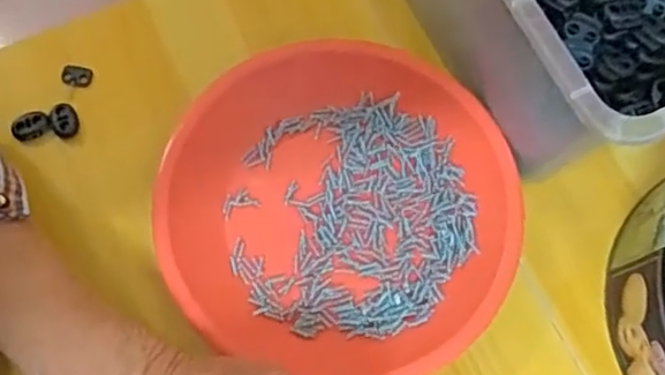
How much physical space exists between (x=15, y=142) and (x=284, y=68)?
164 millimetres

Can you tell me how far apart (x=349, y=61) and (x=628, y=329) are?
208mm

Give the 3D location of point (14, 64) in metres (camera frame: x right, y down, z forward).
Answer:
(-0.194, -0.075, 0.417)

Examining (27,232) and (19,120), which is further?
(19,120)

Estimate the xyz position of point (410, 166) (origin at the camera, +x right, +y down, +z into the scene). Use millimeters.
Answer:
(45, -12, 403)

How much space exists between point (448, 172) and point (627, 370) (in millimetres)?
141

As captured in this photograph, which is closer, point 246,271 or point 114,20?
point 246,271

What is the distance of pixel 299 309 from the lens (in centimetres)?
37.7

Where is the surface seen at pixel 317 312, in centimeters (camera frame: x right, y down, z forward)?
(-0.8, 6.8, 37.6)

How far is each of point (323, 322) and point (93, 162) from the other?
0.534 feet

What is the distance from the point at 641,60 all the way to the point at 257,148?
0.218 meters

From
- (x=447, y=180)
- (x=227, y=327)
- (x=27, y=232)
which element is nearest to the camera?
(x=27, y=232)

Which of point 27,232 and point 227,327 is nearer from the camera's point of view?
point 27,232

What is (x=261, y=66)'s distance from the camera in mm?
398

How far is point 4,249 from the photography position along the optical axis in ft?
1.031

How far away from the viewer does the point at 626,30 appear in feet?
1.265

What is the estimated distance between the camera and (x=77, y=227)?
15.31 inches

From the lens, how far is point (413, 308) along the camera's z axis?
1.230 ft

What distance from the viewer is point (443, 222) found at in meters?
0.392

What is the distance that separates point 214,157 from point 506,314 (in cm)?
18.6

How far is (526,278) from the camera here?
1.278 feet

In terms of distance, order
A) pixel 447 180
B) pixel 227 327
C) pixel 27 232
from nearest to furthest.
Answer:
pixel 27 232 < pixel 227 327 < pixel 447 180

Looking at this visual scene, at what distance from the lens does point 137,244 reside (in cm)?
38.9
